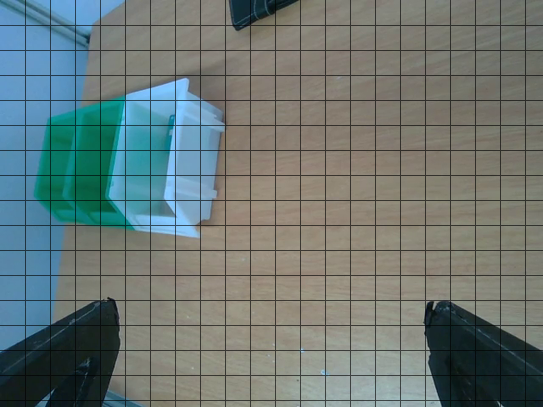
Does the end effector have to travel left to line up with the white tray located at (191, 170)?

yes

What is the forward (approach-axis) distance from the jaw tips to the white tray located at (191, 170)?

29.9 cm

